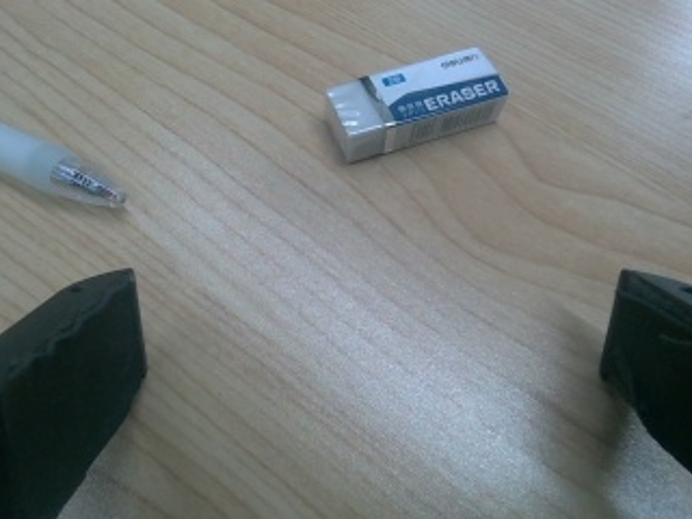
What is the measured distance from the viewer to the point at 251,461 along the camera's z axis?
88 mm

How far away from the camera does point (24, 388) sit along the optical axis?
0.054 metres

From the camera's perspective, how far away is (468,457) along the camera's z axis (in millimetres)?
90

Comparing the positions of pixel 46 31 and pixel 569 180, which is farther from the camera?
pixel 46 31

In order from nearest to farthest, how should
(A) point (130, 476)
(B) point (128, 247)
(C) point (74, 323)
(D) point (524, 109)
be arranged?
(C) point (74, 323) → (A) point (130, 476) → (B) point (128, 247) → (D) point (524, 109)

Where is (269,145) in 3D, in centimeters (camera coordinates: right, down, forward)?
(-2.0, -3.0, 12.2)

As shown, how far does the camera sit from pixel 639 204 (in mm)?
117

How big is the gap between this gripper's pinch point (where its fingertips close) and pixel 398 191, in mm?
25

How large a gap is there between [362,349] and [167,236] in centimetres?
5.2

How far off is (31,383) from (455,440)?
2.84 inches

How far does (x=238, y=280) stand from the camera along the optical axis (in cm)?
10.5

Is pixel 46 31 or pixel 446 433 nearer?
pixel 446 433

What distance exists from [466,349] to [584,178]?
0.056 m

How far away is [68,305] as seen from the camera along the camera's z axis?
6.8 centimetres

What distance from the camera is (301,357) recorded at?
0.097 m

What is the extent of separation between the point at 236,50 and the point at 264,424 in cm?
10.6

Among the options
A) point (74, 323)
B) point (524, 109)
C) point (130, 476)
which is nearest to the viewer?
point (74, 323)

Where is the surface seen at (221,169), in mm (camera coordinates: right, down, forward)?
(-32, -23, 118)

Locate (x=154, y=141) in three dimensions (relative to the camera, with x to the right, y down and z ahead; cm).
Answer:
(-5.0, -3.1, 12.2)

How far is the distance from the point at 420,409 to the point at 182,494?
4.8cm

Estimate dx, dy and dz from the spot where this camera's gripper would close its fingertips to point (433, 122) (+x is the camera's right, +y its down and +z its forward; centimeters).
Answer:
(1.7, -4.0, 0.4)

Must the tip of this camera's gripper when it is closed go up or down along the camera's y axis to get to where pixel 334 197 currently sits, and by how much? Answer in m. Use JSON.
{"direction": "up", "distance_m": 0.021}

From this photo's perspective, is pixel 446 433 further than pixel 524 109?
No

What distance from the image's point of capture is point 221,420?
0.300 feet

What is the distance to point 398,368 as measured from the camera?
97 mm

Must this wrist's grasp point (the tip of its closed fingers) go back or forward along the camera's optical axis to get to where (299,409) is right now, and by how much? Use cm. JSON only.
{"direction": "back", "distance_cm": 2.0}
